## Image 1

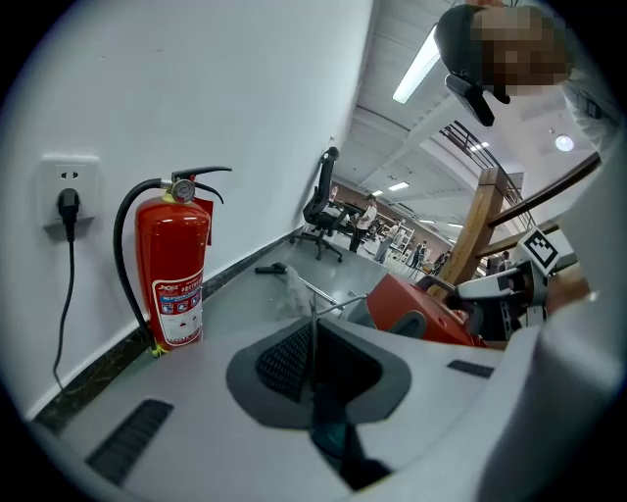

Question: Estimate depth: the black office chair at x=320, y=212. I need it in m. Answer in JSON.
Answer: {"estimate_m": 1.441}

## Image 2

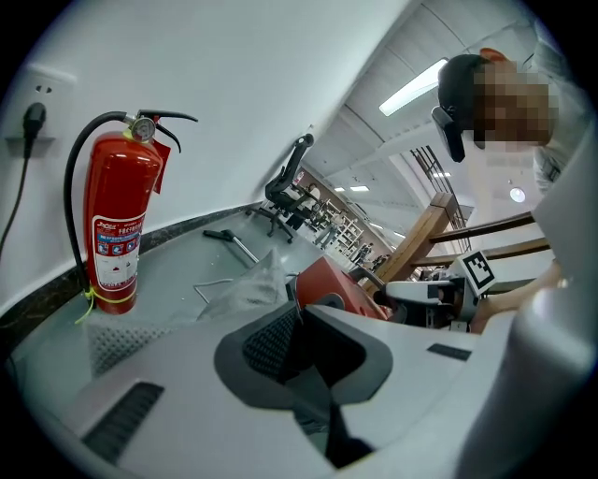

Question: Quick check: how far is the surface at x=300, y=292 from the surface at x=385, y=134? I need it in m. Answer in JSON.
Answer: {"estimate_m": 3.184}

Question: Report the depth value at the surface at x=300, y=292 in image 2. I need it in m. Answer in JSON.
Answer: {"estimate_m": 0.197}

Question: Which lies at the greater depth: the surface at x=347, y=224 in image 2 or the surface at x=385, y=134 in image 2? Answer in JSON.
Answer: {"estimate": "surface at x=347, y=224 in image 2"}

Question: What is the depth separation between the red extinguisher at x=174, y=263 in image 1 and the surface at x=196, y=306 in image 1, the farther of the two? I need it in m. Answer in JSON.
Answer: {"estimate_m": 0.066}

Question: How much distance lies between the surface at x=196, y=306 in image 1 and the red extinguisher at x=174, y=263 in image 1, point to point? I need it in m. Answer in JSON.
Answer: {"estimate_m": 0.119}

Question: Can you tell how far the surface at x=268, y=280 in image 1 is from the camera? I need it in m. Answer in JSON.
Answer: {"estimate_m": 0.790}

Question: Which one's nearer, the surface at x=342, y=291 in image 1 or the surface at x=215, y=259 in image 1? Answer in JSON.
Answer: {"estimate": "surface at x=215, y=259 in image 1"}

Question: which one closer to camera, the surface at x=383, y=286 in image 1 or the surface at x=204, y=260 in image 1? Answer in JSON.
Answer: {"estimate": "surface at x=383, y=286 in image 1"}

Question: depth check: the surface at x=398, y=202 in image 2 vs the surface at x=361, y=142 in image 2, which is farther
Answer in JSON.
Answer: {"estimate": "surface at x=398, y=202 in image 2"}

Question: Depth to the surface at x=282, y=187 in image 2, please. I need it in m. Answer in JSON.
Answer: {"estimate_m": 1.375}

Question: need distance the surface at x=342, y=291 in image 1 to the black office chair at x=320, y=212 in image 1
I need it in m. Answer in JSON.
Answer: {"estimate_m": 0.791}

